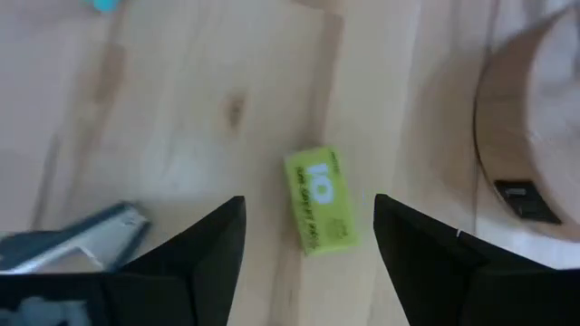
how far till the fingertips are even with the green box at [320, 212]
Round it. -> Approx. 1 inch
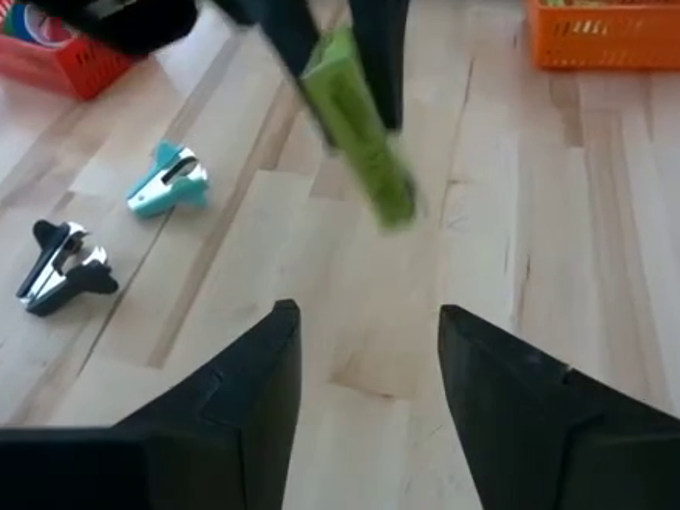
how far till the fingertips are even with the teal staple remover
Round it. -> Approx. 9 inches
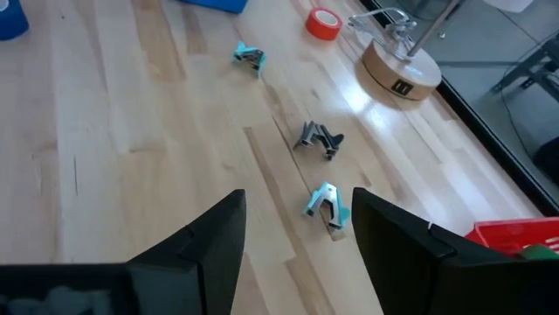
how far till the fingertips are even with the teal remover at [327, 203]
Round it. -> Approx. 6 inches
